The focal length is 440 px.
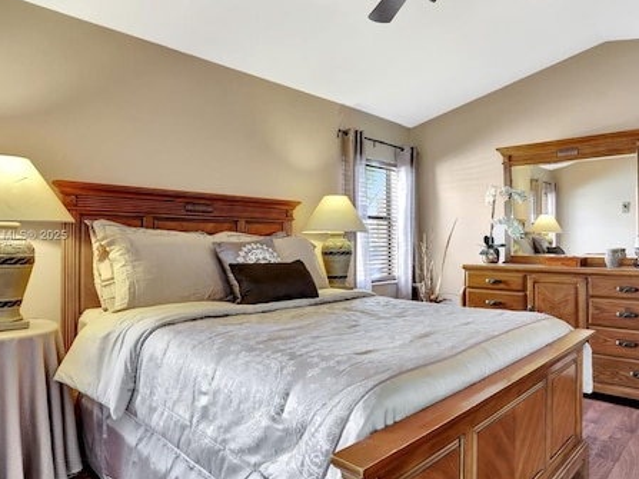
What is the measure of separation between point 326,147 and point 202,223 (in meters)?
1.52

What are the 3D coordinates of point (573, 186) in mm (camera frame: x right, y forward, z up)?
(2262, 3760, 470)

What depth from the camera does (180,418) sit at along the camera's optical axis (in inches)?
61.9

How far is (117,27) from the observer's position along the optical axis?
111 inches

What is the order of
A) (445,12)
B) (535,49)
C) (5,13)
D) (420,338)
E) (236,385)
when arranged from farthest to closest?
(535,49)
(445,12)
(5,13)
(420,338)
(236,385)

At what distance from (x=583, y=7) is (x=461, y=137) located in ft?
5.76

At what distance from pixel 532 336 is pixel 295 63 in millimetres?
2664

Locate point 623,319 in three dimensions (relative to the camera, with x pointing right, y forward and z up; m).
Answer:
(2.25, 3.11, -0.59)

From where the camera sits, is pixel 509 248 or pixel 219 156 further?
pixel 509 248

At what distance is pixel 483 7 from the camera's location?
9.65 ft

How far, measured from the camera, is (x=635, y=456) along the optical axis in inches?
93.4

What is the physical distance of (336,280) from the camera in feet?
12.0

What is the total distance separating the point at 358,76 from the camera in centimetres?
374

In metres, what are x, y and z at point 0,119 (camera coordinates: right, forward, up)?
(-1.73, 2.46, 0.65)

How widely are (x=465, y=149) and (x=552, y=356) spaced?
10.8 ft

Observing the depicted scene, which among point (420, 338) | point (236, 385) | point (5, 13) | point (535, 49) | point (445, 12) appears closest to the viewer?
point (236, 385)

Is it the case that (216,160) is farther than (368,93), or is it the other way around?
(368,93)

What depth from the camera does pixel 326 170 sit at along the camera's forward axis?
4153 mm

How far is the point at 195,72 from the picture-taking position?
127 inches

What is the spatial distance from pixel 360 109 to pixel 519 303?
2.39m

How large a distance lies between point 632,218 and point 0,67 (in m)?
4.49

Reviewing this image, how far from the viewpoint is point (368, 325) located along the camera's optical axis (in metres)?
1.93

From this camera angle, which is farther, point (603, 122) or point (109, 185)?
point (603, 122)
